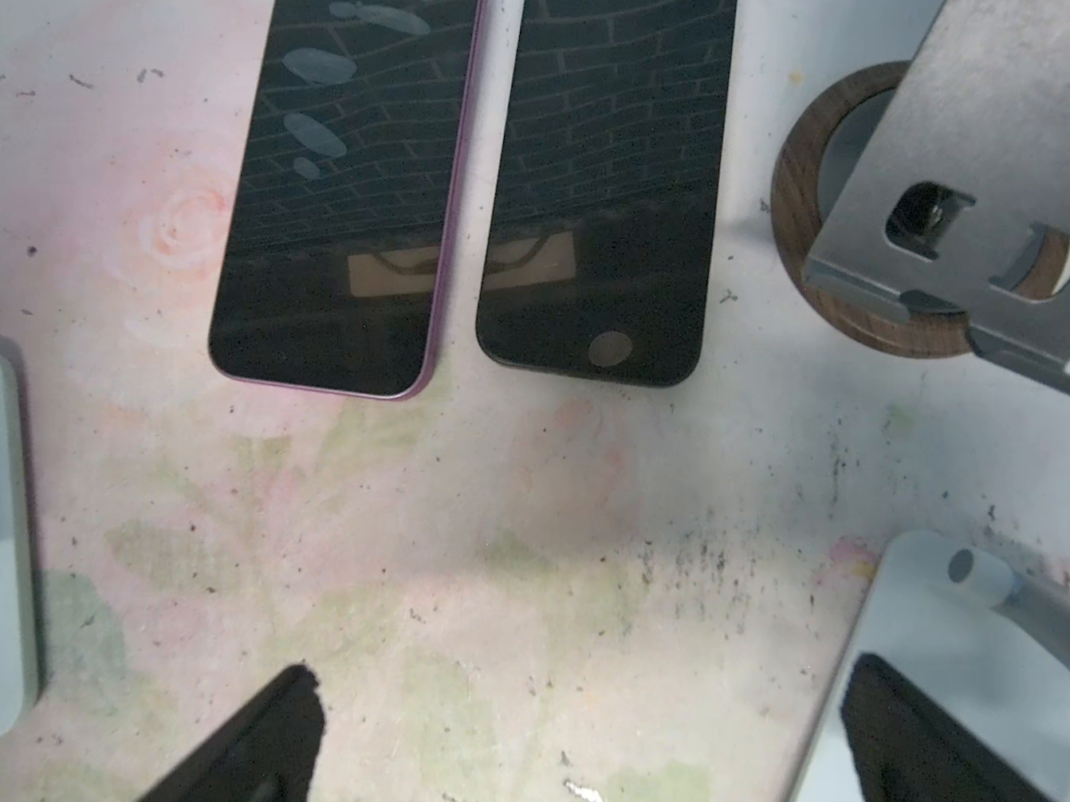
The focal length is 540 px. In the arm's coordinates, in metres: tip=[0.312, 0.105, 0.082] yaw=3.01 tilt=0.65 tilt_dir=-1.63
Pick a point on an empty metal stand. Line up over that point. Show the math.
Empty metal stand: at (1038, 88)
Where the gripper would land: (580, 600)
Gap right in the image: about 0.098 m
Gap up in the image: about 0.109 m
Image right, in the arm's axes = (cos(yaw), sin(yaw)) = (cos(3.01), sin(3.01)) = (-0.991, 0.131)
Image up, in the arm's axes = (-sin(yaw), cos(yaw)) = (-0.131, -0.991)
Move = gap right * image right + gap up * image up = 0.098 * (-0.991, 0.131) + 0.109 * (-0.131, -0.991) = (-0.111, -0.095) m
Goal = tip + move = (0.312, 0.105) + (-0.111, -0.095) = (0.201, 0.010) m
Distance to move = sqrt((-0.111)^2 + (-0.095)^2) = 0.146 m
Already lined up (within 0.02 m)? 0.146 >= 0.02, so no
